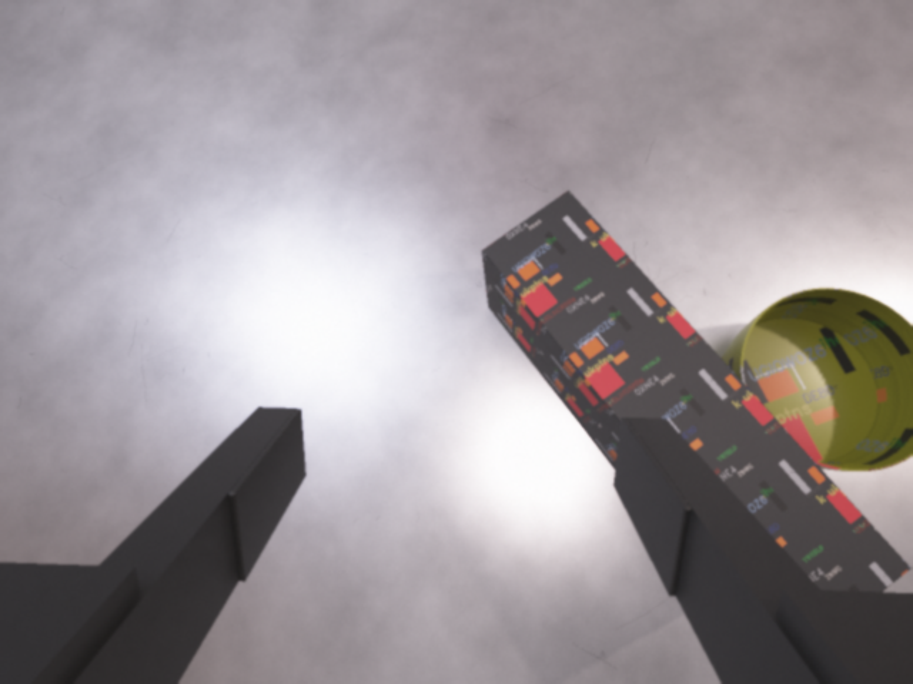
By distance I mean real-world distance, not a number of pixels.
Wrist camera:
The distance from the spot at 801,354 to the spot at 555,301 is 0.18 m.
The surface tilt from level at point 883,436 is 82°.
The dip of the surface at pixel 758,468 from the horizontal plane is 0°.
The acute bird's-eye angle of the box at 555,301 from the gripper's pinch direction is 53°.
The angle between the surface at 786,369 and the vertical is 90°.
